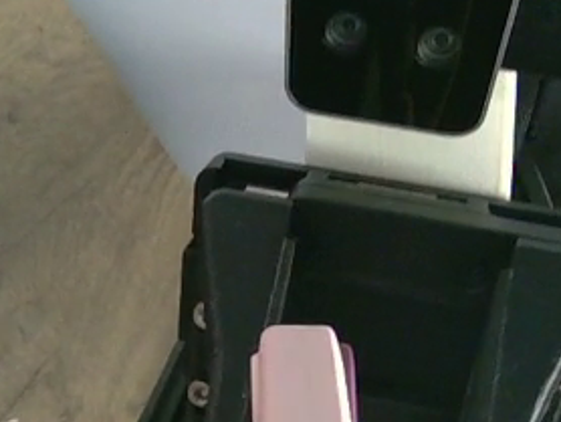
**depth from camera for the point at (386, 328)**
approx. 7.3 inches

**Quick one: depth of the point at (19, 263)?**
approx. 18.9 inches

**Estimate depth: the point at (261, 146).**
approx. 29.5 inches

**what is distance of the point at (398, 249) to the camera**
approx. 6.9 inches

